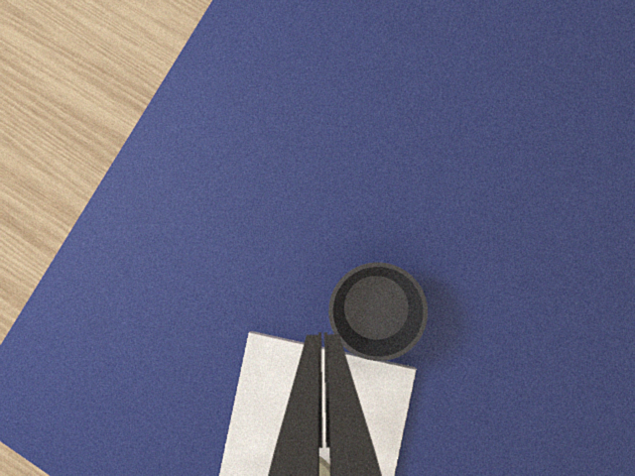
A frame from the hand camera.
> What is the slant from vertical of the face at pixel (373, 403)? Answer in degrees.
90
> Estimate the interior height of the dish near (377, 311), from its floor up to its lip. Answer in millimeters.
25
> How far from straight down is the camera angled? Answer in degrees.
4
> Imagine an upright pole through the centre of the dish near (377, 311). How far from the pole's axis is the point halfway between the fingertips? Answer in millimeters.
37
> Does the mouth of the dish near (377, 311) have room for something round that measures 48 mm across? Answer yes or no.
yes
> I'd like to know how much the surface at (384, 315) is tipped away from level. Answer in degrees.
0
